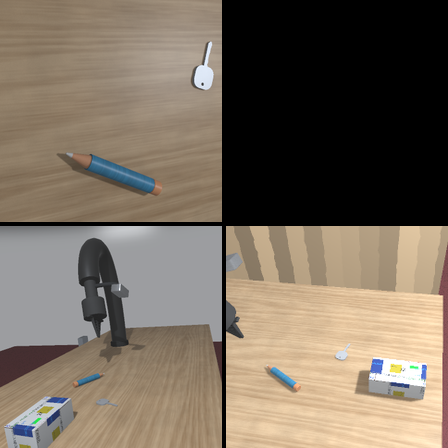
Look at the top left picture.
(1) What depth would a depth sensor at the camera report for pixel column 217, row 94, in meters? A rough figure will do. Leave out the unit.
Solution: 0.33
(2) Report the point-to-point distance between the marker at column 117, row 172 and the key at column 203, row 72. (in meters) A rough figure will do. Leave out the unit.
Solution: 0.16
(3) Say how far pixel column 217, row 94 is from pixel column 43, row 171. (in meters) A rough figure will do. Leave out the unit.
Solution: 0.23
(4) Measure pixel column 122, row 113 to pixel column 79, row 84, straight line. (in meters) A rough figure will do. Leave out the unit.
Solution: 0.06
(5) What is the direct line distance between pixel column 103, row 196 and pixel column 69, row 190, in meters? A rough figure will do. Leave out the unit.
Solution: 0.04
